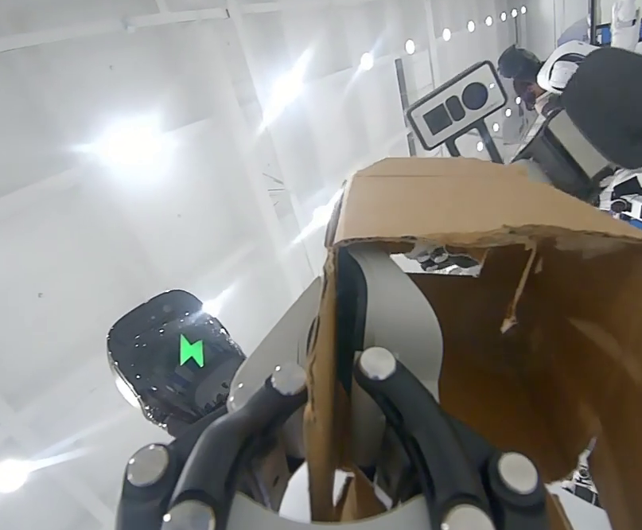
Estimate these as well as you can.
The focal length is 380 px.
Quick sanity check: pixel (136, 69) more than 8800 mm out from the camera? No
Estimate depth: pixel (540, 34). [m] I'd say 7.002 m.
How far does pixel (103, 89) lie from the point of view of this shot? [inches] The camera is 142.2 in from pixel (103, 89).
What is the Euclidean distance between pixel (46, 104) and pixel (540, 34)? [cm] Estimated: 801.1 cm.
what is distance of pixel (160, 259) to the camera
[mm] 4020 mm from the camera.
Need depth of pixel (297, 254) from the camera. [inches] About 194.0 in from the camera.
